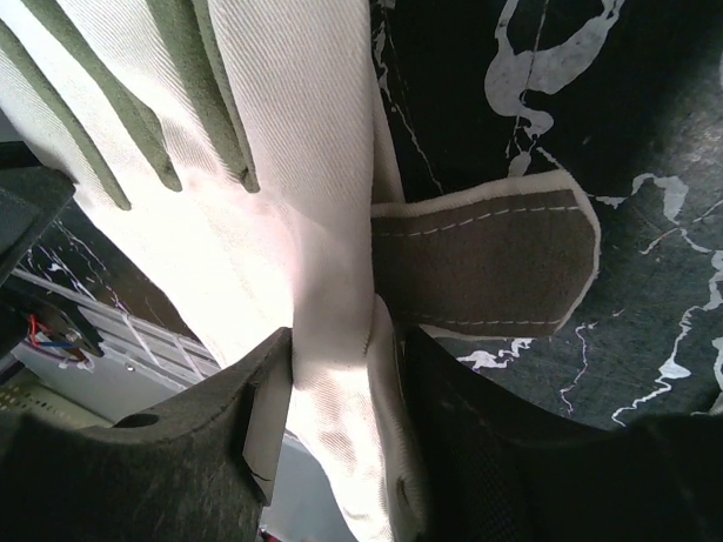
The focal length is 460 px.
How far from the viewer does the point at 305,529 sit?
0.576 meters

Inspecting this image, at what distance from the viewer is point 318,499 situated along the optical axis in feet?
1.400

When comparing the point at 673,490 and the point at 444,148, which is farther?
the point at 444,148

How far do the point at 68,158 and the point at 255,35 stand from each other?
0.319 feet

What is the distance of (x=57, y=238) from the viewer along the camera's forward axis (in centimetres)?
27.5

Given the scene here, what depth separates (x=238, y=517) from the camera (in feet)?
0.247

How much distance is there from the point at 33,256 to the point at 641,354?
0.366m

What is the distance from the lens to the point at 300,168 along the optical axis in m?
0.102

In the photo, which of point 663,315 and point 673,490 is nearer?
point 673,490

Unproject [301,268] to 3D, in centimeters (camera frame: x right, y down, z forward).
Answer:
(-1.6, -0.1, 12.2)

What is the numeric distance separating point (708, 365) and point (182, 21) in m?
0.151

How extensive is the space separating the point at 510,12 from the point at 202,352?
0.265 m

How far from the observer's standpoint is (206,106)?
104mm

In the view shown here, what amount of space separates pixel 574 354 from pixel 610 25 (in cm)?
9.4

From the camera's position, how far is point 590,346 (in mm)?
136

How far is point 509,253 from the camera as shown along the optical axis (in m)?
0.113

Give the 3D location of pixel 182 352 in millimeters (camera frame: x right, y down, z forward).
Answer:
(-122, 56, 313)

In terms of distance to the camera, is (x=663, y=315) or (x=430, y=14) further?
(x=663, y=315)

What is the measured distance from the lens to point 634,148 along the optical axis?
93mm

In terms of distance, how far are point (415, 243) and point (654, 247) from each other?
0.056m

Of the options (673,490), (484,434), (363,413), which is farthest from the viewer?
(363,413)

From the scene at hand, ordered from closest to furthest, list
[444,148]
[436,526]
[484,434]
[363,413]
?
[484,434]
[436,526]
[444,148]
[363,413]

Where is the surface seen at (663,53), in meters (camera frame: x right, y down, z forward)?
(0.053, -0.038, 0.080)
